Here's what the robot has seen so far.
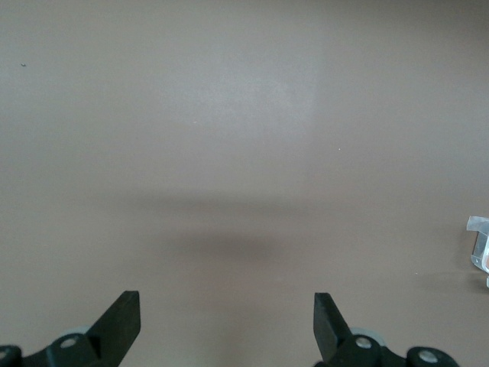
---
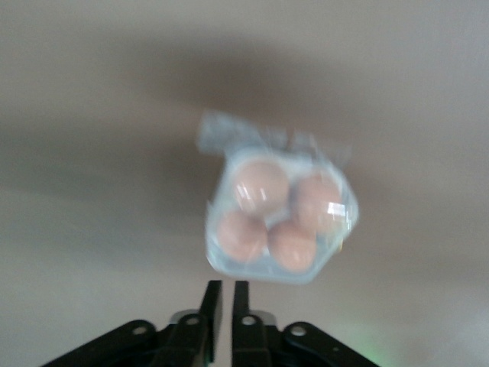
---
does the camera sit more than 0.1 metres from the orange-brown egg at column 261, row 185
yes

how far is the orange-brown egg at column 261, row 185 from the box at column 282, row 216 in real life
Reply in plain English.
My estimate is 0.040 metres.

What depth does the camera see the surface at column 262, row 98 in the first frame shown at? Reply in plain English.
The depth is 0.540 metres.

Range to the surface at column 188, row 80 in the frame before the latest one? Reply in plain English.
About 0.530 metres from the camera.

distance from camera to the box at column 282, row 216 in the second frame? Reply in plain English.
It's 0.239 metres away.

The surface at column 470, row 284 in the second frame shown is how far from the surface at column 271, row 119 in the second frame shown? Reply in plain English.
approx 0.423 metres

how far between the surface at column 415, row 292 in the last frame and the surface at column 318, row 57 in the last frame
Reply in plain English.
~0.375 metres

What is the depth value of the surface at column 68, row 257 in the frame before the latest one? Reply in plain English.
Estimated at 0.576 metres.

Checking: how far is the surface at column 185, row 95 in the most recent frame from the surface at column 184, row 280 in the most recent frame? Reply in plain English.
Close to 0.206 metres.

